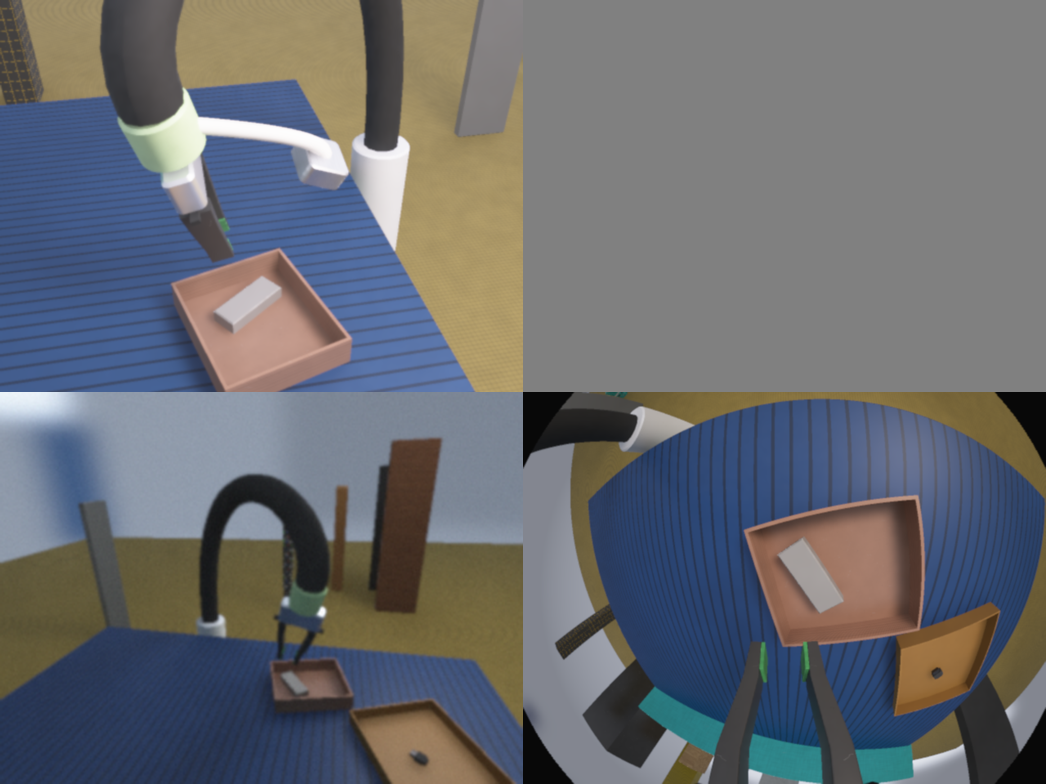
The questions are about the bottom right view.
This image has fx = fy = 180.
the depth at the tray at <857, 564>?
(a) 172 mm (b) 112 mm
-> a
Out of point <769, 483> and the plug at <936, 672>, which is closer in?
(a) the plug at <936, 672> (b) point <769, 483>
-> b
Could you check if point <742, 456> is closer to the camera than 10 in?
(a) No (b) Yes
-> b
